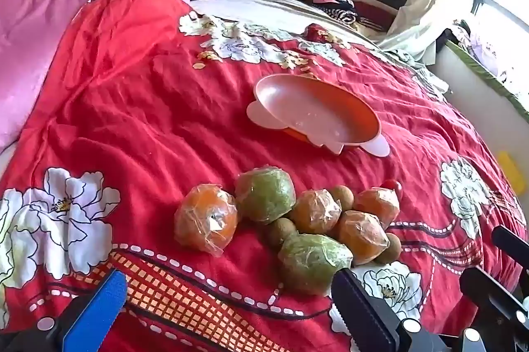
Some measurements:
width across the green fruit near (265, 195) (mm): 41
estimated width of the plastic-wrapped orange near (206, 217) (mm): 38
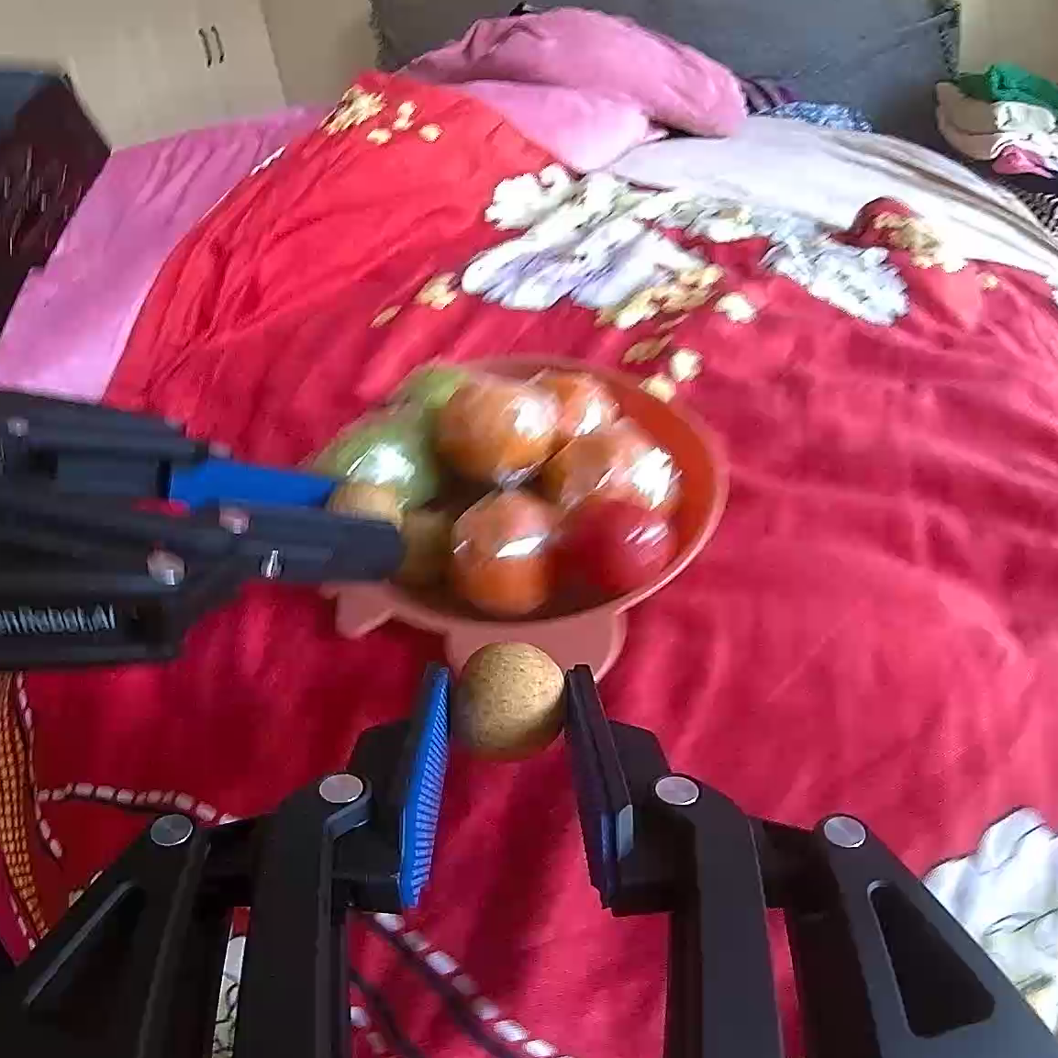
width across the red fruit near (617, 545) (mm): 32
